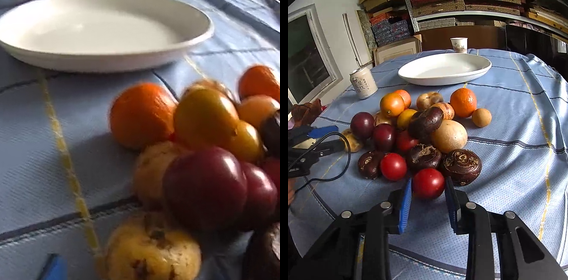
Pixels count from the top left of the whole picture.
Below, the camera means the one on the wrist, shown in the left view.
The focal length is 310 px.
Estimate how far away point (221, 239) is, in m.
0.171
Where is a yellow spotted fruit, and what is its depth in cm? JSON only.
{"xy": [154, 264], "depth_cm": 12.2}
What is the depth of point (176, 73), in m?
0.296
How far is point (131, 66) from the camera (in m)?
0.260
